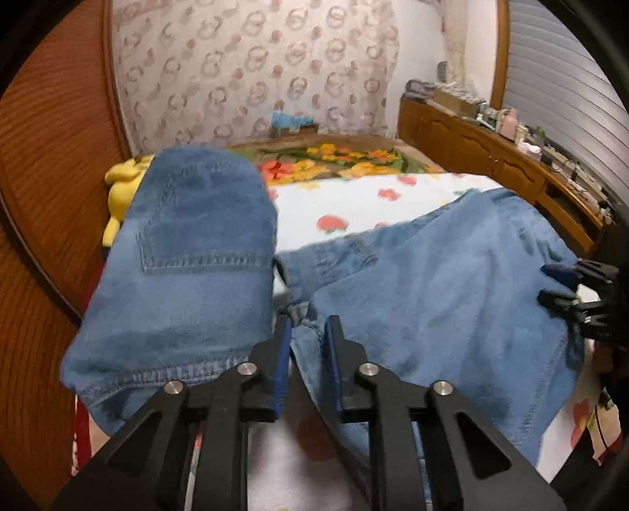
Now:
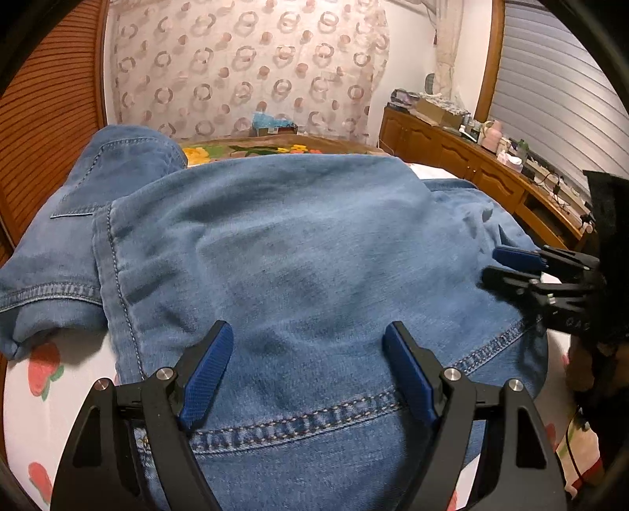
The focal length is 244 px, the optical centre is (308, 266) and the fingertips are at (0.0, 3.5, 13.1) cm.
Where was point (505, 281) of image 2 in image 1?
[556, 302]
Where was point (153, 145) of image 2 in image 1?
[244, 173]
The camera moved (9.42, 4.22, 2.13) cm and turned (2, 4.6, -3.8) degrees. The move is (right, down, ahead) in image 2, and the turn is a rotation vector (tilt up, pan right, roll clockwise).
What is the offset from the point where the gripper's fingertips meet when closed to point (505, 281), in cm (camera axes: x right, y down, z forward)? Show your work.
Match in image 1: (556, 302)
Lens distortion: too large to triangulate
Depth ~ 13.9 cm
Right of the camera ~ 14.8 cm
Down from the camera ~ 1.2 cm
Offset = (right, down, depth) - fingertips = (14.8, 1.2, 13.9) - (0.0, 3.5, 13.1) = (14.8, -2.3, 0.8) cm
Is that point where the fingertips would close? no
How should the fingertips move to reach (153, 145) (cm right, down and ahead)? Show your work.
Match in image 1: (244, 173)
Lens distortion: too large to triangulate
Depth ~ 21.4 cm
Right of the camera ~ -17.8 cm
Down from the camera ~ -13.9 cm
Offset = (right, down, depth) - fingertips = (-17.8, -13.9, 21.4) - (0.0, 3.5, 13.1) = (-17.8, -17.4, 8.3) cm
Is that point where the fingertips would close? no
